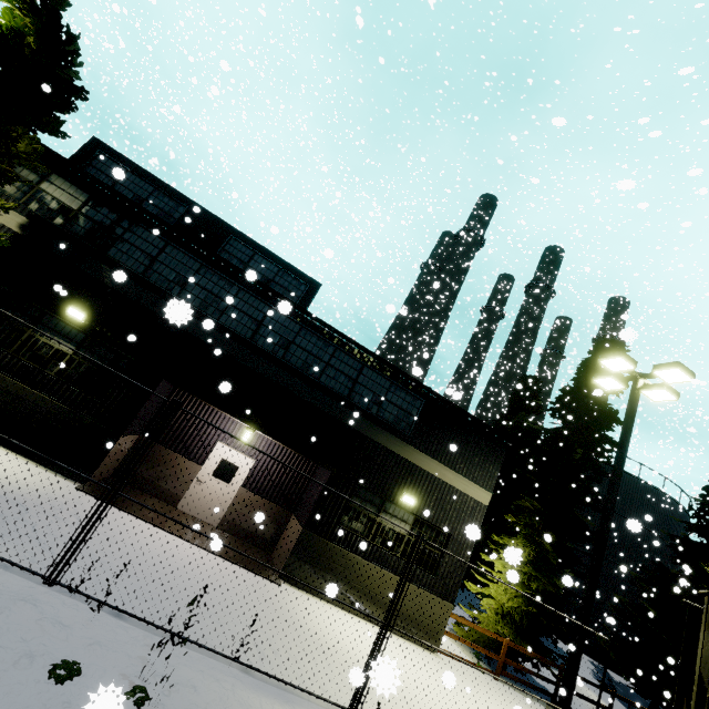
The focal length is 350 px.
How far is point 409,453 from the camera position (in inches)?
501

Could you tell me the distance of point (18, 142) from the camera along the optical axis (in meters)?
7.38

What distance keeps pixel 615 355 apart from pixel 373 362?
289 inches

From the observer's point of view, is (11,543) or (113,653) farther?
(11,543)

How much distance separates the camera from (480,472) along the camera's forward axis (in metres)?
13.4

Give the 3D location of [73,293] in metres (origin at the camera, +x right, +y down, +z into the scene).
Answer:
(-8.30, -1.82, 10.48)

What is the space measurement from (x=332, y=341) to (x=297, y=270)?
5040 millimetres

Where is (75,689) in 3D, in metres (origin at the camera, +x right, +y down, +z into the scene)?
(-3.06, 3.68, 3.89)

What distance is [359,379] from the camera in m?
12.8

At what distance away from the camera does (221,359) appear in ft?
37.3

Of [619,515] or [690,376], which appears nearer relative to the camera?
[690,376]

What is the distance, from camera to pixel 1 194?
34.1 feet

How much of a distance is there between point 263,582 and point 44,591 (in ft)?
19.2

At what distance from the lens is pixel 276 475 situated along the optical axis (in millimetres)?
13086

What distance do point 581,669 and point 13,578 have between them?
25624 mm

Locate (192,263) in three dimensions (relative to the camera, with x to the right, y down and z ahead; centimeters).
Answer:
(-542, -305, 1184)

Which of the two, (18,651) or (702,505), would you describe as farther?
(702,505)

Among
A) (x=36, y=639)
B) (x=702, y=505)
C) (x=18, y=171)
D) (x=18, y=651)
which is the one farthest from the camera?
(x=702, y=505)

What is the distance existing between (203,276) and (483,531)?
70.4ft

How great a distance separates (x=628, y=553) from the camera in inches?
942

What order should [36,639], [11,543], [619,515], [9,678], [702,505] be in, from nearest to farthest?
[9,678] < [36,639] < [11,543] < [702,505] < [619,515]

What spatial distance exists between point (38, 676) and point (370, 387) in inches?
401

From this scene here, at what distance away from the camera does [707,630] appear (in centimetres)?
568
